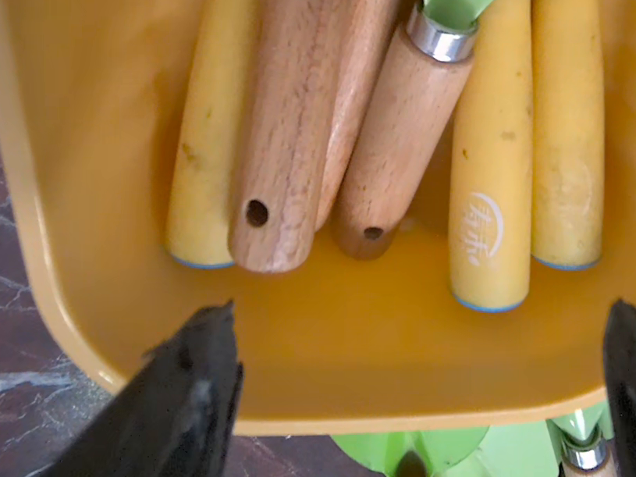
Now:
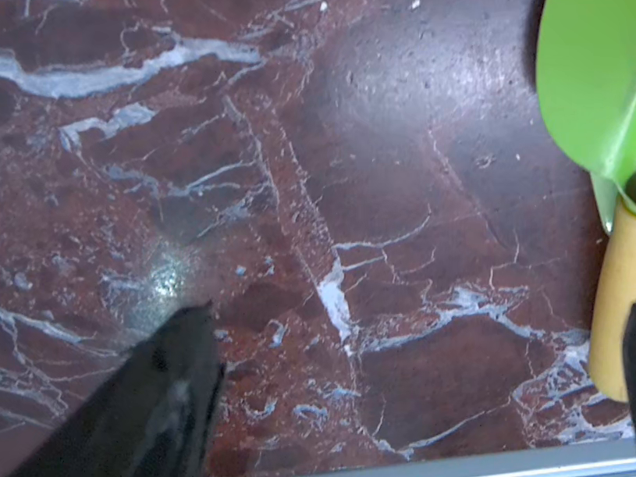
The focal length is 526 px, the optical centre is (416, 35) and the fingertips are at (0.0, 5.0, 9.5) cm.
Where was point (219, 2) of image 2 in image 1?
[28, 345]
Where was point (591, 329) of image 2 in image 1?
out of view
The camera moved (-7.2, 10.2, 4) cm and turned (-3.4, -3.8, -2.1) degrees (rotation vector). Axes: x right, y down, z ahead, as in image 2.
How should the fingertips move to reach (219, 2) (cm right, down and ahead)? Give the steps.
In image 1: (28, 345)
Lens distortion: small, but non-square pixels can throw off triangulation
Depth by eye ≈ 17.3 cm
Right of the camera = (x − centre x) × depth / focal length = (219 − 416) × 17.3 / 526 = -6.5 cm
Down from the camera = (y − centre y) × depth / focal length = (2 − 35) × 17.3 / 526 = -1.1 cm
From the fingertips = (right, down, depth) − fingertips = (-6.5, -1.1, 17.3) − (0.0, 5.0, 9.5) = (-6.5, -6.1, 7.8) cm
If I closed now, would that point be between the fingertips? no
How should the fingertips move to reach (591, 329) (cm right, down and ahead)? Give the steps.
In image 1: out of view, so can't triangulate
Depth by eye ≈ 22.0 cm
Right of the camera ≈ 7.3 cm
Down from the camera ≈ 11.5 cm
From the fingertips = (right, down, depth) − fingertips = (7.3, 11.5, 22.0) − (0.0, 5.0, 9.5) = (7.3, 6.5, 12.5) cm
If I closed now, would that point be between the fingertips? no
